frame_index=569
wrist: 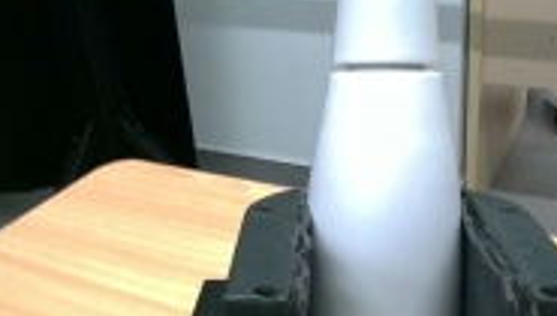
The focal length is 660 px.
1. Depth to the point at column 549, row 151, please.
about 1.76 m
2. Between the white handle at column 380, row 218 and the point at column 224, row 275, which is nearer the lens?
the white handle at column 380, row 218
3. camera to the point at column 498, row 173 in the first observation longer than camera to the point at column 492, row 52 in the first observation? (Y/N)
Y
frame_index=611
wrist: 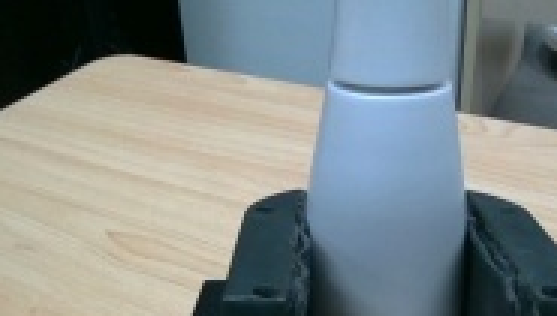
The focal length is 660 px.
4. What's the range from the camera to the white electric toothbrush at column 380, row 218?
about 0.09 m
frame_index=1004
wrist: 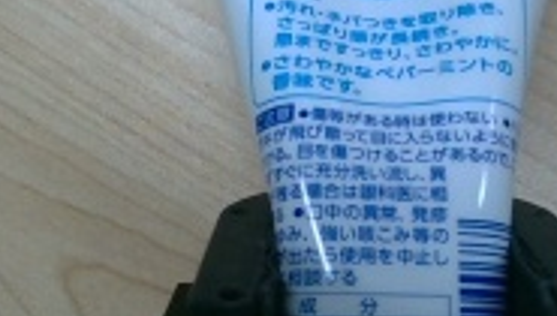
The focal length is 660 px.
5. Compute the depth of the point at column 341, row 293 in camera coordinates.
about 0.08 m
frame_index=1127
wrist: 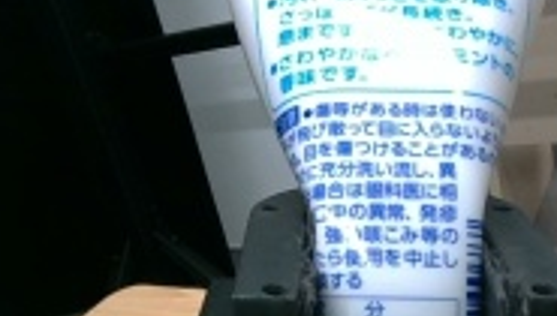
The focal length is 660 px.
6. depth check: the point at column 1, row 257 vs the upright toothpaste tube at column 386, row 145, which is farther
the point at column 1, row 257
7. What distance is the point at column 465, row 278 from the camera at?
about 0.08 m
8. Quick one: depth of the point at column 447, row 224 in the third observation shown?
about 0.08 m
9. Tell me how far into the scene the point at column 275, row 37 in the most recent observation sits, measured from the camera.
about 0.10 m
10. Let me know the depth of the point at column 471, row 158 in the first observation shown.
about 1.45 m
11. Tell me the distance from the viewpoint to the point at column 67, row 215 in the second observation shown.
about 0.33 m
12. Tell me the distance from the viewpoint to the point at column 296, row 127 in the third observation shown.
about 0.08 m
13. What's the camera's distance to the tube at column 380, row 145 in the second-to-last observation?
about 0.08 m
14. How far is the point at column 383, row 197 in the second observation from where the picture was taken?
about 0.09 m
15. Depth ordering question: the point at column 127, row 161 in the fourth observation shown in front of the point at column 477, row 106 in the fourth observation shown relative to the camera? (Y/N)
N
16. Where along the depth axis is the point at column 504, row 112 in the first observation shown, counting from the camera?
about 1.65 m
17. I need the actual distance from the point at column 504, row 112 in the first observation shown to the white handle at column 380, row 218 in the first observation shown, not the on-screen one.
about 1.66 m
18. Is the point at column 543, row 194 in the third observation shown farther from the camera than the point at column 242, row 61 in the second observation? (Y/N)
N
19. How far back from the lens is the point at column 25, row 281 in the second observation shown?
about 0.29 m
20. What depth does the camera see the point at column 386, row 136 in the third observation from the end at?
about 0.08 m
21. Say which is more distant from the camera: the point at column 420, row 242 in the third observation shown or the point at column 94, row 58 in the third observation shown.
the point at column 94, row 58 in the third observation shown
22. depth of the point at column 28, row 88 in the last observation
about 1.47 m
